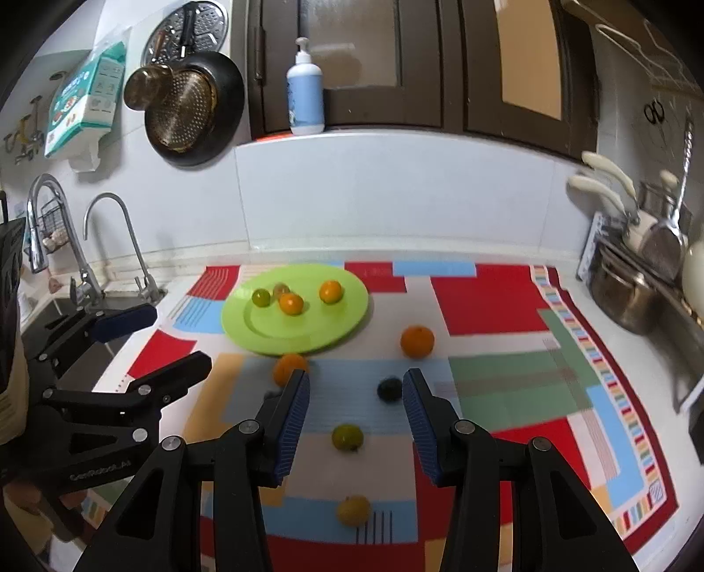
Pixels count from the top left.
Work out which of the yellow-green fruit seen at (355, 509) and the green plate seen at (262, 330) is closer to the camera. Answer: the yellow-green fruit
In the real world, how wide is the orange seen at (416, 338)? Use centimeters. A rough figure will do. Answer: about 4cm
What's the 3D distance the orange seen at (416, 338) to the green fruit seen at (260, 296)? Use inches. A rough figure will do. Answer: about 9in
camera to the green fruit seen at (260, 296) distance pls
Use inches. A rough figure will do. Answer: about 15in
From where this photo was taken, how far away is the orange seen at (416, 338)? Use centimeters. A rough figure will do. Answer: about 31cm
